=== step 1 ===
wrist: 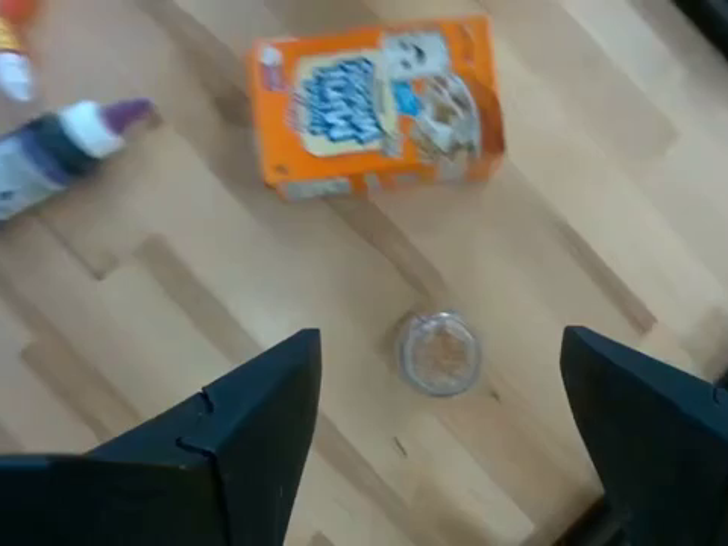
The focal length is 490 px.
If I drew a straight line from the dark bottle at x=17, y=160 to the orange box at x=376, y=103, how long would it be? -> 17.9 cm.
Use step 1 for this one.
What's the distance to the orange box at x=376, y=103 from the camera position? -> 23.9 cm.
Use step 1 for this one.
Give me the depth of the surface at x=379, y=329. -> 27.6 cm.
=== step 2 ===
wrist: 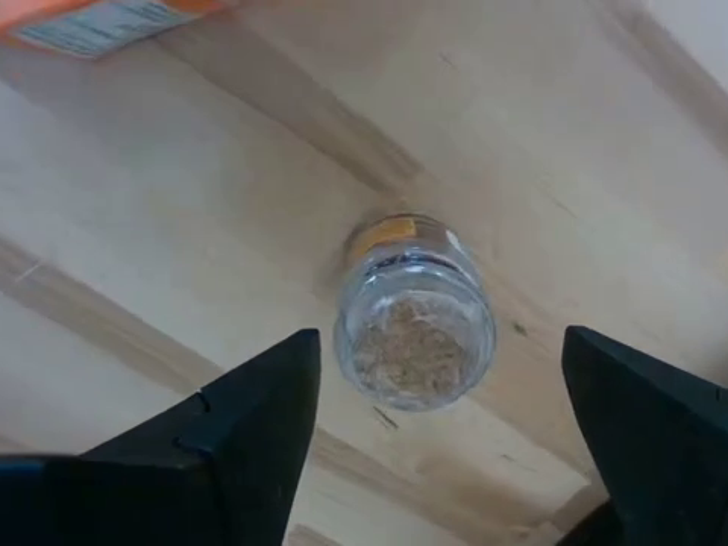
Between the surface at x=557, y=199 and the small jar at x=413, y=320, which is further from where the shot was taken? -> The surface at x=557, y=199.
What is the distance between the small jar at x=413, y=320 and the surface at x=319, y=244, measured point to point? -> 6.3 cm.
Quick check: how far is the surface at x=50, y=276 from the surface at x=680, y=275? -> 21.2 cm.
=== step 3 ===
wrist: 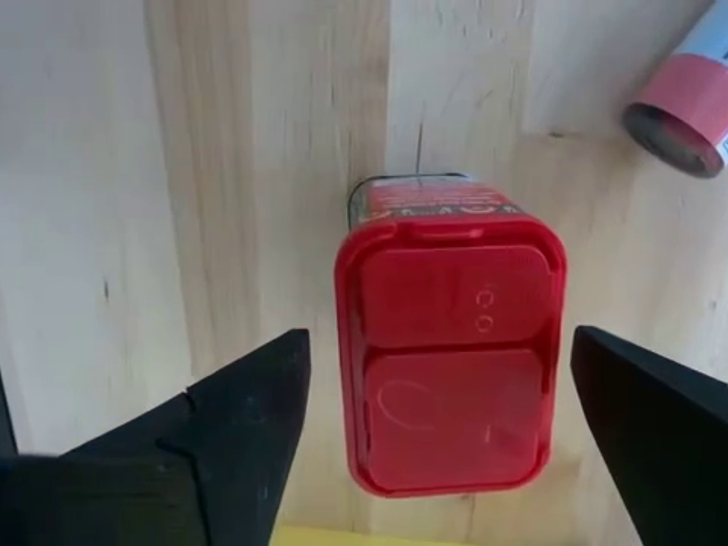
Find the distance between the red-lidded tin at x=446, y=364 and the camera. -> 10.0 cm.
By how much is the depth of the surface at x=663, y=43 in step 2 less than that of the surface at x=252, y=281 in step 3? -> 4.5 cm.
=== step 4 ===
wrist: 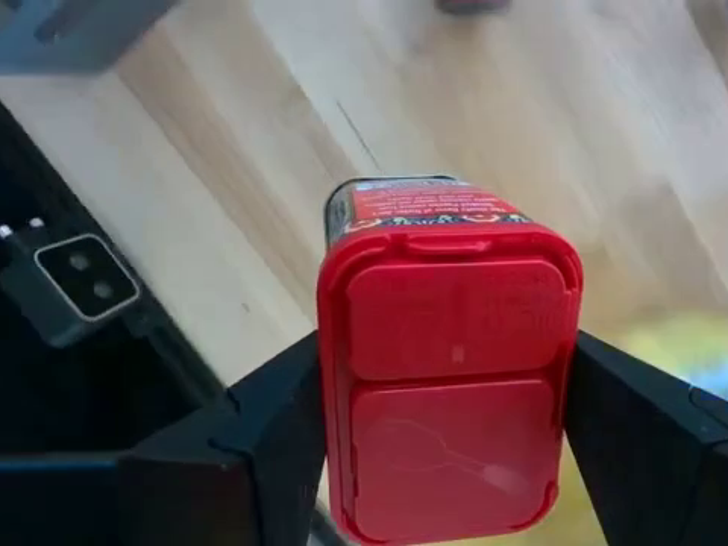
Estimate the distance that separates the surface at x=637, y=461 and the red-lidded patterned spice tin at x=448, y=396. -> 3.1 cm.
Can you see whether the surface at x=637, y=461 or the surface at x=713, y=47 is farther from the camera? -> The surface at x=713, y=47.
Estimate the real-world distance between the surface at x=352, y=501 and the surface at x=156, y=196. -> 23.8 cm.
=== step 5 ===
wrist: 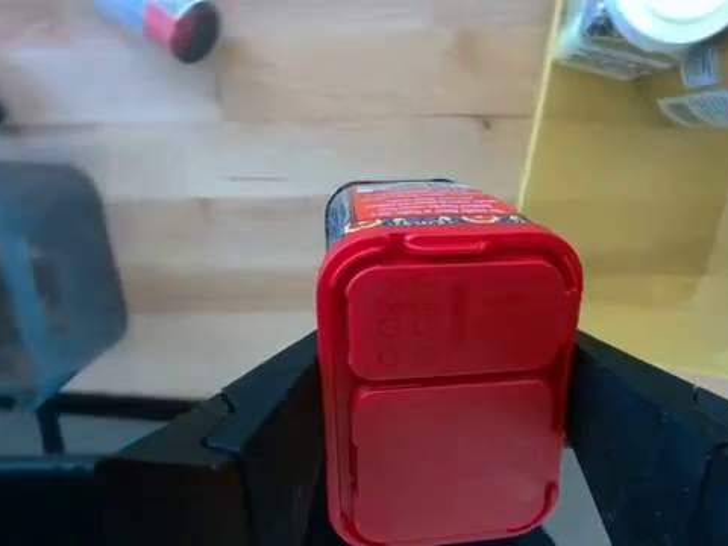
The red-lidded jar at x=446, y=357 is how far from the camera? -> 8.4 cm.
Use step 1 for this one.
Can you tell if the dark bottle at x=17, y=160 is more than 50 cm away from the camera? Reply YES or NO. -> NO.
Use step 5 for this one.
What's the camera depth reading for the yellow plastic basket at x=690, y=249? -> 25.6 cm.
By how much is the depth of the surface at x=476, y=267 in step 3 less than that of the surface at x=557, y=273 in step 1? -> 17.8 cm.
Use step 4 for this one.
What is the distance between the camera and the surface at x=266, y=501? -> 6.4 cm.
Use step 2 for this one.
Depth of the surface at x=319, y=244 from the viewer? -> 16.3 cm.
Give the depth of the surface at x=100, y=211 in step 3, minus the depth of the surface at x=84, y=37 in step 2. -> 5.0 cm.
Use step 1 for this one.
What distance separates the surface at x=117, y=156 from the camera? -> 28.8 cm.
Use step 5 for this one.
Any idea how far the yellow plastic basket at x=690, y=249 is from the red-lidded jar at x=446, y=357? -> 24.1 cm.
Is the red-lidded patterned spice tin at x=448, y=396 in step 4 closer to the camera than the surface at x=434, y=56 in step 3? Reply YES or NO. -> YES.
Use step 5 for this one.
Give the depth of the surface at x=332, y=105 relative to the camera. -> 28.3 cm.
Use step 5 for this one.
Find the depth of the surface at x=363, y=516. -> 9.4 cm.
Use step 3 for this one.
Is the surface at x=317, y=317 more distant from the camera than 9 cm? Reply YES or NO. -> YES.
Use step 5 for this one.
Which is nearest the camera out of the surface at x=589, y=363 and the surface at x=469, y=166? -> The surface at x=589, y=363.
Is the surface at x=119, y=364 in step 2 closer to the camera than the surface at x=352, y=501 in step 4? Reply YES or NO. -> NO.
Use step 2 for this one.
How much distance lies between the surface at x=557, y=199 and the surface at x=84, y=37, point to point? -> 13.7 cm.
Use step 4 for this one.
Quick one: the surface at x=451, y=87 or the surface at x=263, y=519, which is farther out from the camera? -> The surface at x=451, y=87.
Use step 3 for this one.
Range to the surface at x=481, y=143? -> 16.5 cm.
